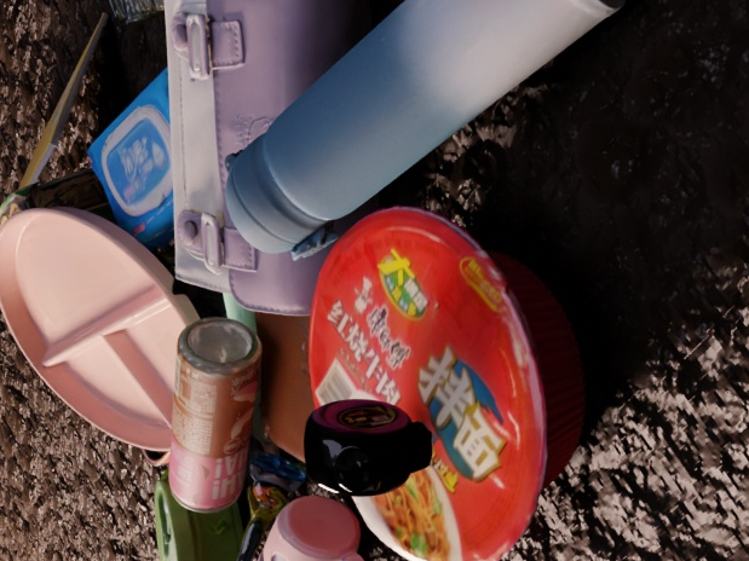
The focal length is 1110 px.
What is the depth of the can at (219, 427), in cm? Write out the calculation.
Endpoints: (222, 317), (205, 512)
Real size ≈ 13.9 cm
Size in the image = √((222 − 205)² + (512 − 317)²) = 196 px
Depth = focal length × real size / size in the image = 1110 × 13.9 / 196 = 78.7 cm
